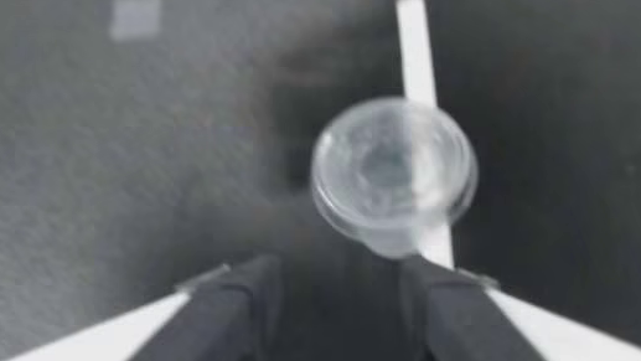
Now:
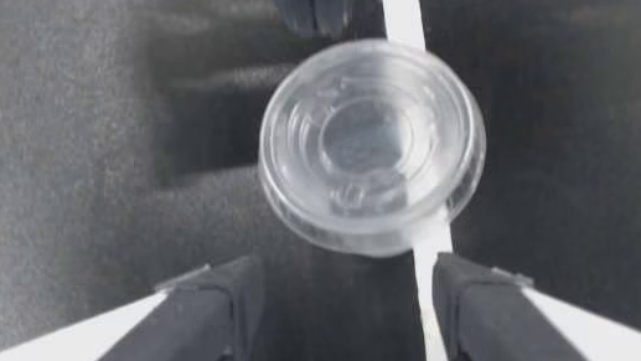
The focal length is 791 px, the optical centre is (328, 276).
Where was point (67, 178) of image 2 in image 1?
[152, 200]
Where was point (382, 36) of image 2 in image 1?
[400, 101]
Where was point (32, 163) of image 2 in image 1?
[125, 189]
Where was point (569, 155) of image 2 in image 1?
[541, 192]
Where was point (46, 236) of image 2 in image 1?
[135, 244]
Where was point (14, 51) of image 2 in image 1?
[111, 105]
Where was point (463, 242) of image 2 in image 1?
[459, 253]
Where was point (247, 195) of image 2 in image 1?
[293, 216]
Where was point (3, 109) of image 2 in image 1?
[101, 148]
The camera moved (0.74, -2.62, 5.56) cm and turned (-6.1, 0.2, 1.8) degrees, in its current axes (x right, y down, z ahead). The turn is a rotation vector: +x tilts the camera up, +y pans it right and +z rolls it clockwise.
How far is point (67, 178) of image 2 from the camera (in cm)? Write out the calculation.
Match in image 1: (152, 200)
Lens distortion: small
Corrected for the turn = (152, 200) rotated by (6.1, -0.2, -1.8) degrees = (143, 119)
Parallax in x = 143 − 67 = 76 px
Pixels from centre = 143 − 328 = -185 px
Depth = (focal length × move right − pixels from centre × move ahead) ÷ parallax = (791 × 0.74 − (-185) × 5.56) ÷ 76 = (585.34 − (-1028.6)) ÷ 76 = 1613.94 ÷ 76 = 21.2 cm
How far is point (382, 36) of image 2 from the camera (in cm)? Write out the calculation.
Match in image 1: (400, 101)
Lens distortion: small
Corrected for the turn = (400, 101) rotated by (6.1, -0.2, -1.8) degrees = (392, 8)
Parallax in y = 8 − 36 = -28 px
Pixels from centre = 8 − 276 = -268 px
Depth = (focal length × move down − pixels from centre × move ahead) ÷ parallax = (791 × (-2.62) − (-268) × 5.56) ÷ (-28) = (-2072.42 − (-1490.08)) ÷ (-28) = -582.34 ÷ (-28) = 20.8 cm
